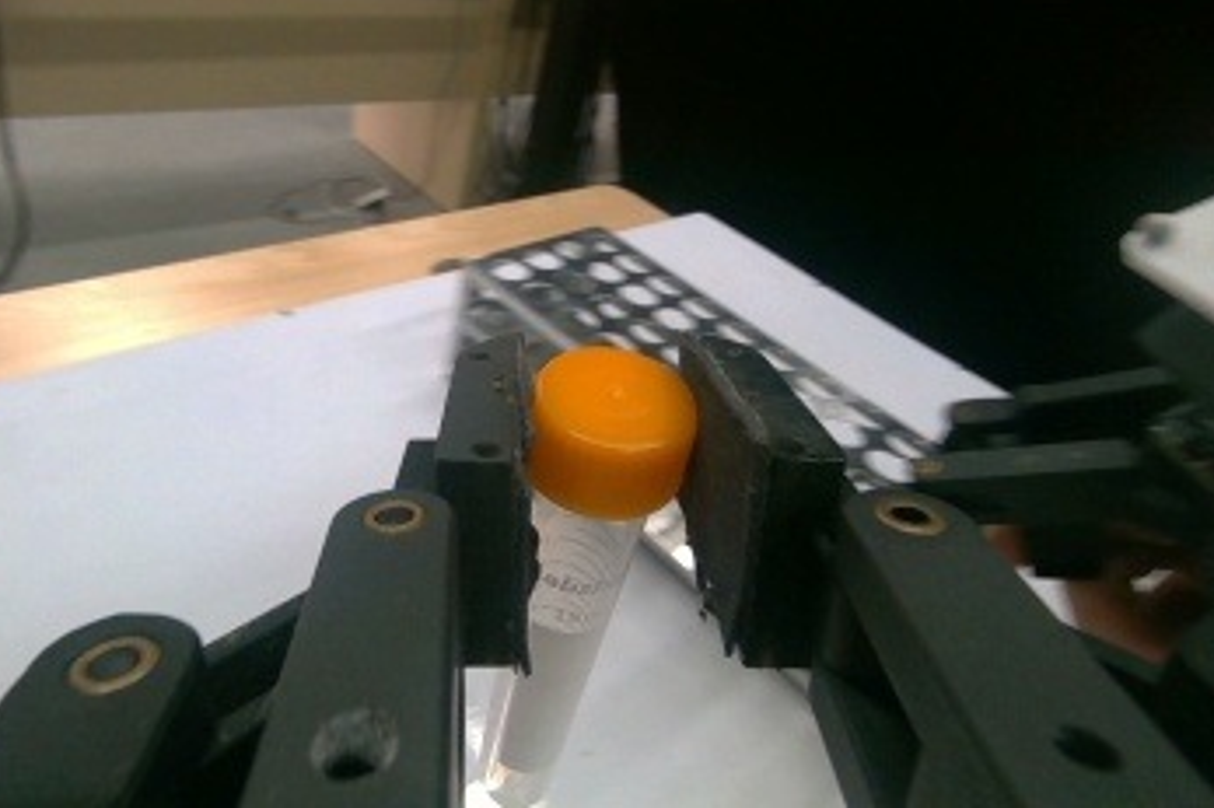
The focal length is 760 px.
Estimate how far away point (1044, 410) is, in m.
0.20
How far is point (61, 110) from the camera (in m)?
1.33
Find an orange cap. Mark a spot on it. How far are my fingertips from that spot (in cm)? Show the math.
Where the fingertips would meet: pixel (592, 401), depth ≈ 11.2 cm
Orange cap: pixel (613, 400), depth ≈ 10.0 cm
Forward = object depth - fingertip depth = 10.0 - 11.2 = -1.2 cm
Right of the fingertips ≈ 0.2 cm
Down from the fingertips ≈ 0.0 cm
Straight-line distance = √(forward² + right² + down²) = √((-1.2)² + 0.2² + 0.0²) = 1.2 cm
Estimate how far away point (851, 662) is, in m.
0.08
